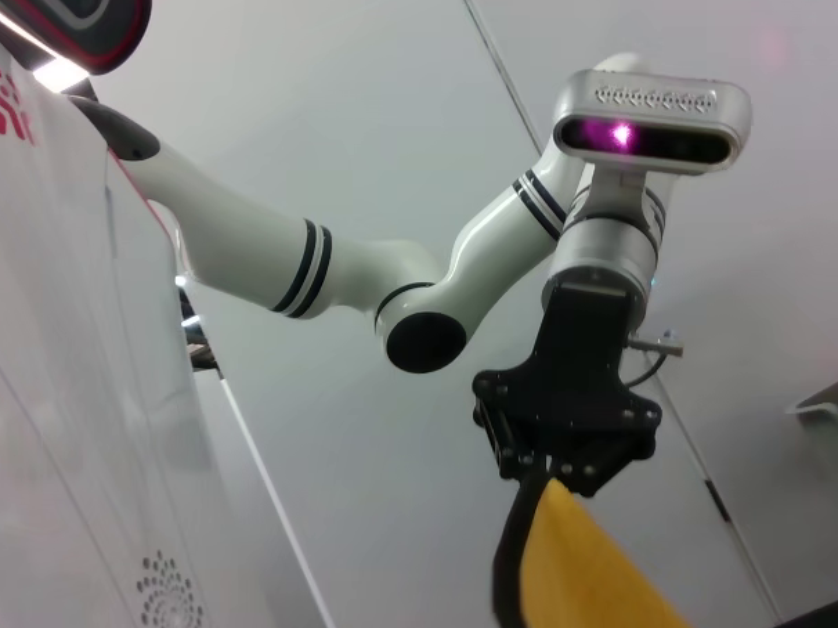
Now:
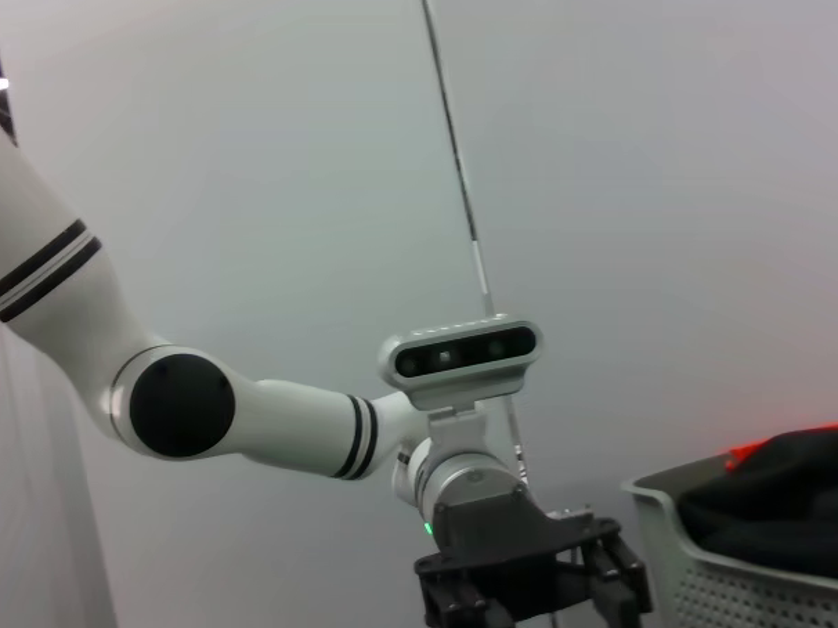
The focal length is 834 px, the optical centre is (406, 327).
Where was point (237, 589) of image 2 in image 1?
[451, 589]
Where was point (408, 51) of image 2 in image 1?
[488, 81]
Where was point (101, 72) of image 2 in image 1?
[232, 169]
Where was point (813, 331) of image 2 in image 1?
out of view
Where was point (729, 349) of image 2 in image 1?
out of view
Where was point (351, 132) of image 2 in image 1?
[455, 162]
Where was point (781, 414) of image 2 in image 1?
out of view
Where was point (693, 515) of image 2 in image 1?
out of view
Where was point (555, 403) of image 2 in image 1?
[699, 352]
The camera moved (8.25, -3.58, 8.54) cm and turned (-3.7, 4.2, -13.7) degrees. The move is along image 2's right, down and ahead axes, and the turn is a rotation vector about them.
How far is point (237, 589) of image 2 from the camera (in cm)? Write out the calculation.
Same point in image 1: (451, 589)
Lens distortion: small
Without the rotation = (451, 589) rotated by (3.7, -4.2, 13.7) degrees = (334, 528)
Parallax in x = 334 - 237 = 97 px
Pixels from centre = 334 - 406 = -72 px
Depth = (focal length * move right - pixels from centre * move ahead) / parallax = (834 * 8.25 - (-72) * 8.54) / 97 = (6880.5 - (-614.88)) / 97 = 7495.38 / 97 = 77.3 cm
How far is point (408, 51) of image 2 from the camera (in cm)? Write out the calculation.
Same point in image 1: (488, 81)
Lens distortion: small
Without the rotation = (488, 81) rotated by (3.7, -4.2, 13.7) degrees = (491, 43)
Parallax in x = 491 - 408 = 83 px
Pixels from centre = 491 - 406 = 85 px
Depth = (focal length * move right - pixels from centre * move ahead) / parallax = (834 * 8.25 - 85 * 8.54) / 83 = (6880.5 - 725.9) / 83 = 6154.6 / 83 = 74.2 cm
